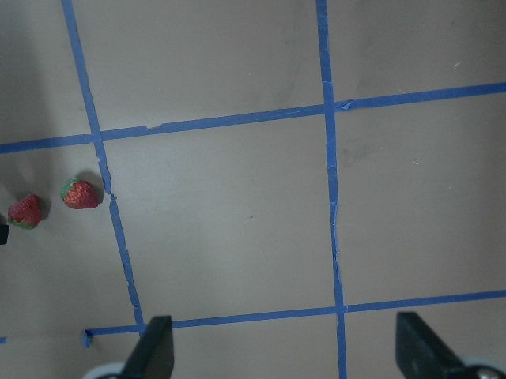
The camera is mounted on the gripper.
Query: gripper to the strawberry located at (25,215) move?? left right up down fwd back
In cm, please.
Result: The arm brings its fingertips to the strawberry located at (25,215) by translating the gripper 25.2 centimeters to the left, 1.0 centimeters up and 22.0 centimeters forward.
